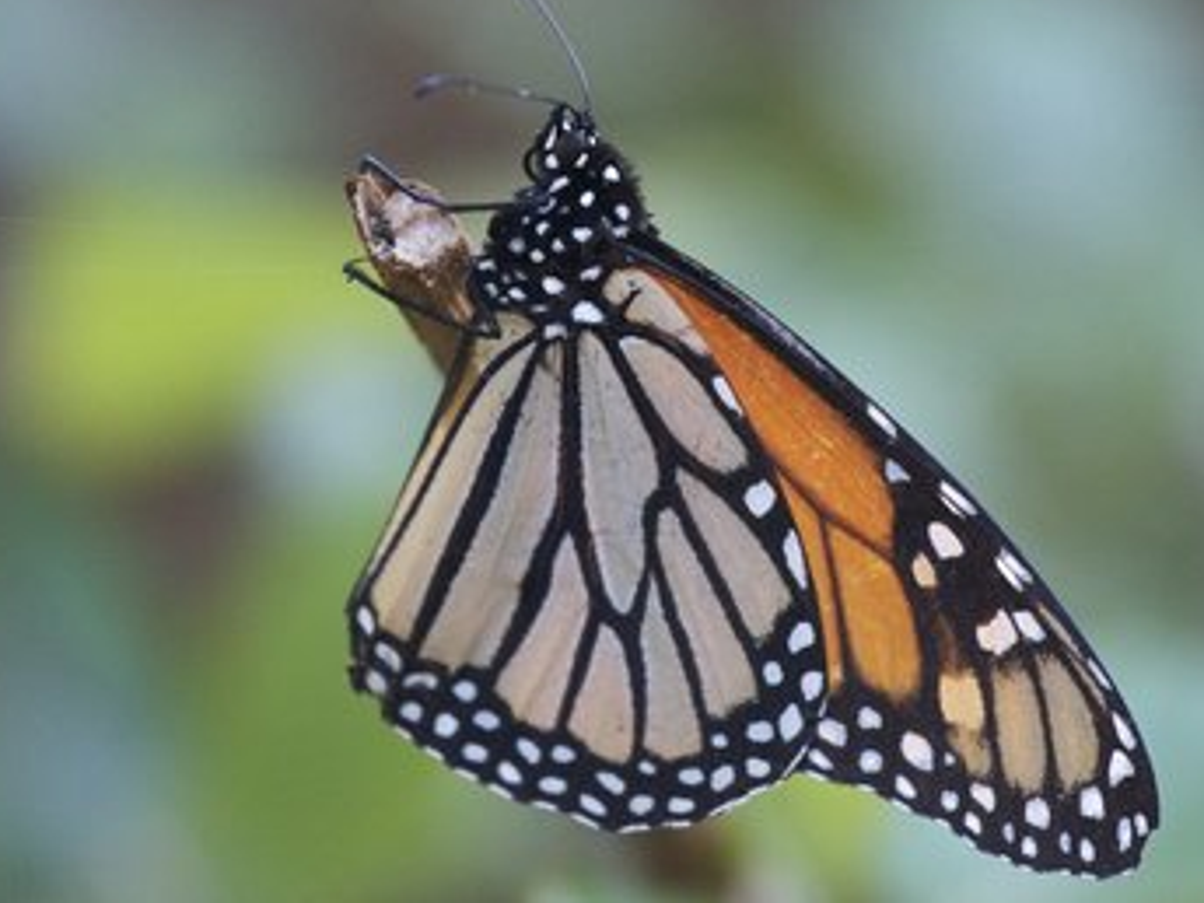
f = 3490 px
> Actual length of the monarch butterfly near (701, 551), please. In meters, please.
Looks like 0.060 m.
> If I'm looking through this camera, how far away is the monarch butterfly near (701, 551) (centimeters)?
Looks like 22.4 cm.
